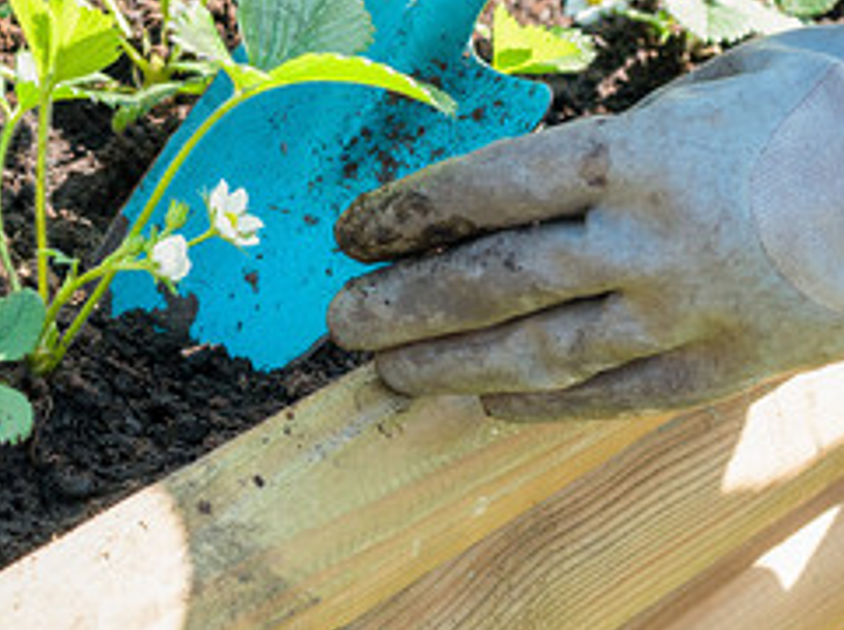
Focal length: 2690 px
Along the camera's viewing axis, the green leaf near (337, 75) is 660 millimeters out.
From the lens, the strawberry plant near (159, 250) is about 699 millimeters away.
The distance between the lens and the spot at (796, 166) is 681 millimeters.
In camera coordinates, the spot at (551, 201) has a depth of 692 millimeters.
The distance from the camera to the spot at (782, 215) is 674 millimeters.
